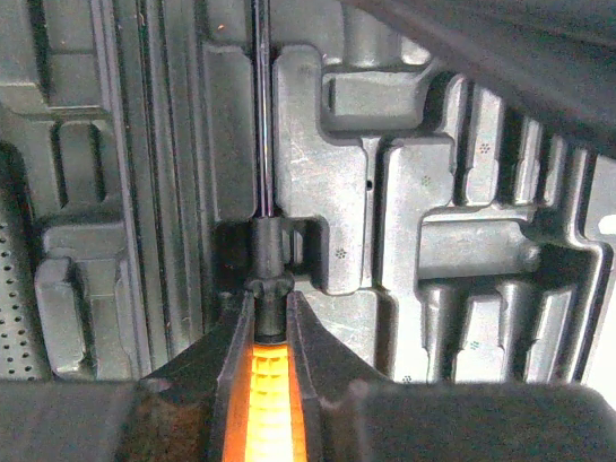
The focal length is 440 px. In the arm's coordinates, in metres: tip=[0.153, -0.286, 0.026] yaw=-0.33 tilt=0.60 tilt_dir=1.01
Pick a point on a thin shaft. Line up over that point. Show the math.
Thin shaft: pixel (262, 15)
Going straight down, the gripper lands at: (268, 300)
Gap right in the image ~ -0.001 m
Gap up in the image ~ 0.087 m
Image right, in the arm's axes = (cos(yaw), sin(yaw)) = (cos(-0.33), sin(-0.33)) = (0.946, -0.324)
Image up, in the arm's axes = (-sin(yaw), cos(yaw)) = (0.324, 0.946)
Move = gap right * image right + gap up * image up = -0.001 * (0.946, -0.324) + 0.087 * (0.324, 0.946) = (0.027, 0.083) m
Target = tip + move = (0.153, -0.286) + (0.027, 0.083) = (0.180, -0.203) m
Length of the move = sqrt(0.027**2 + 0.083**2) = 0.087 m
Lined up already (within 0.02 m)? 0.087 >= 0.02, so no
